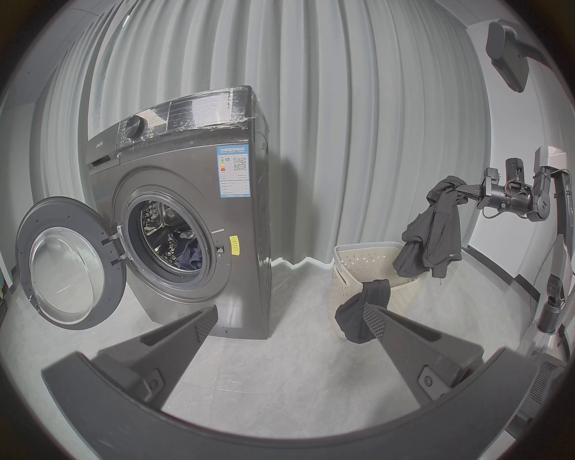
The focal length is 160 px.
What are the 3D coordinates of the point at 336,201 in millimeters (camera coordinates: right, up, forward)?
(289, 164, 891)

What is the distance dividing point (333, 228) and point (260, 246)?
26.45 inches

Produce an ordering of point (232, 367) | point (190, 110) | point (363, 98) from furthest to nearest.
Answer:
1. point (363, 98)
2. point (232, 367)
3. point (190, 110)

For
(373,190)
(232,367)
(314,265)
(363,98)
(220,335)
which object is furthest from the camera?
(314,265)

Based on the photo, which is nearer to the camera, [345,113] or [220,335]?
[220,335]

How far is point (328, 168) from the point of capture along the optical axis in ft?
2.787

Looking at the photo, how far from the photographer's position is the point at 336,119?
2.348 ft

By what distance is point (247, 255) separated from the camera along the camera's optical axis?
385 millimetres

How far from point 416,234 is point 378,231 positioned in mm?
726

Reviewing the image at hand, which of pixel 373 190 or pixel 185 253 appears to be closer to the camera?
pixel 185 253

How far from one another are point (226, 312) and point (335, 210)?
77.4 centimetres

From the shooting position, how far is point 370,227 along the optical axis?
3.317 feet

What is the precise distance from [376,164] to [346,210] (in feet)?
1.163

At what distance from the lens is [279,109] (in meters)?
0.729

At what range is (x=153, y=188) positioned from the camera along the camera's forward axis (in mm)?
317

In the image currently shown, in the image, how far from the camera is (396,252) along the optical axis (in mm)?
660

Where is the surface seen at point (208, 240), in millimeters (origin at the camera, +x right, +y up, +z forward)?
(-203, -27, 374)

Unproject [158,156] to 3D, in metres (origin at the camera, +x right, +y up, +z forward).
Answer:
(-0.295, 0.167, 0.273)

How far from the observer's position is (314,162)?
0.863 metres

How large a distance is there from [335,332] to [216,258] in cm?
60.4

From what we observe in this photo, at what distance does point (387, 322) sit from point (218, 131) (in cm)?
37.0

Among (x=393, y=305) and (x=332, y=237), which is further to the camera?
(x=332, y=237)

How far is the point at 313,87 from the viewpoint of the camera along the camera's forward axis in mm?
655
